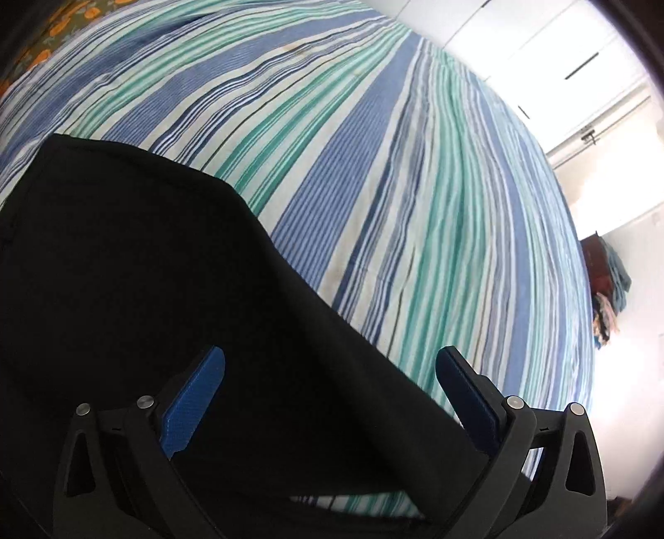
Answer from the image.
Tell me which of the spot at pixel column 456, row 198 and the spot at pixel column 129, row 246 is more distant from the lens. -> The spot at pixel column 456, row 198 is further away.
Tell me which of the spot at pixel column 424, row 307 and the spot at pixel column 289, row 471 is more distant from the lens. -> The spot at pixel column 424, row 307 is further away.
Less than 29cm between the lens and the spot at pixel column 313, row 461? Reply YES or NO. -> YES
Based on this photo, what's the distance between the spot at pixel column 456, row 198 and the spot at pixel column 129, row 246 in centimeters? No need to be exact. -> The distance is about 40cm.
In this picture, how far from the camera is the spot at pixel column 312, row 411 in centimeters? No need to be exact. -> The spot at pixel column 312, row 411 sits about 18cm away.
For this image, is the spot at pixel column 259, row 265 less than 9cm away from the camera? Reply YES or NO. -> NO
